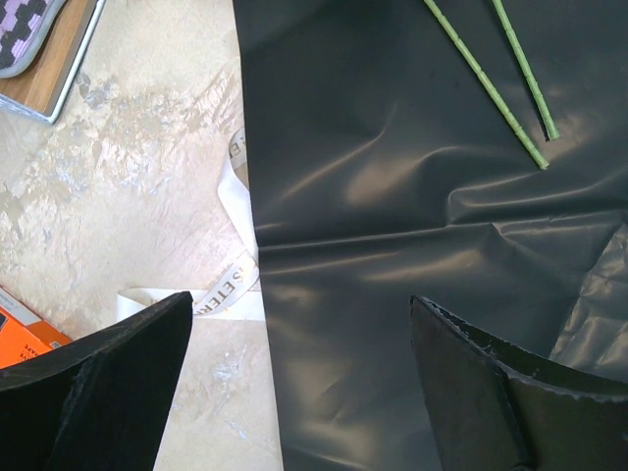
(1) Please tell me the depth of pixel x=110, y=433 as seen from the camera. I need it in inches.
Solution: 3.5 inches
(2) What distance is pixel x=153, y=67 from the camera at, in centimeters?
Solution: 32.2 centimeters
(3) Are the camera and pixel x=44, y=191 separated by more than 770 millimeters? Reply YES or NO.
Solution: NO
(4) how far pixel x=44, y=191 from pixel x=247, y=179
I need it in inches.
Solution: 7.4 inches
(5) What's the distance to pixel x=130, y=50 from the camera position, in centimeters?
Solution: 32.3 centimeters
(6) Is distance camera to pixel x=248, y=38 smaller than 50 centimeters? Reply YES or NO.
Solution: YES
